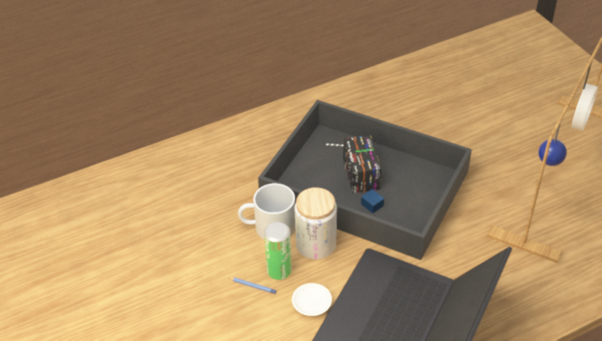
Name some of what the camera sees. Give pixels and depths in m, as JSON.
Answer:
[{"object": "mug", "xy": [272, 203], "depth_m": 2.001}, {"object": "ball", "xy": [554, 153], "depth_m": 1.799}]

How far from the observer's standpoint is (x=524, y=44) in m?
2.45

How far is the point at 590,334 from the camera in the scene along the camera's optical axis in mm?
2784

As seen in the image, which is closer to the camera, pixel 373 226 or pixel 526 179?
pixel 373 226

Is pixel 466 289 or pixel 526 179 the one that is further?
pixel 526 179

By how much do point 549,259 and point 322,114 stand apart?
25.64 inches

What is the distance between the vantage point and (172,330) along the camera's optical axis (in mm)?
1805

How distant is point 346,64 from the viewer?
12.316 ft

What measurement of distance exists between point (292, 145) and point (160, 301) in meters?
0.50

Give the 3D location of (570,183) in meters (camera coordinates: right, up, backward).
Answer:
(0.629, -0.031, -2.073)

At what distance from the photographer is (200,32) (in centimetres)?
393.1

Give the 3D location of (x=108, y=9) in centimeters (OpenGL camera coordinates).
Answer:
(-88.0, 73.7, -406.6)

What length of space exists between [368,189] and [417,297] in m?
0.32

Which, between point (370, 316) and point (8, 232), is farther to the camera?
point (8, 232)

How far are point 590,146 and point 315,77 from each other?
1.70m

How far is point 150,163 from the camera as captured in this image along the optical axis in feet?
7.04

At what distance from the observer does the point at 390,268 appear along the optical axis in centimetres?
189.1

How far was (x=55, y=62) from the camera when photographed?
12.458ft
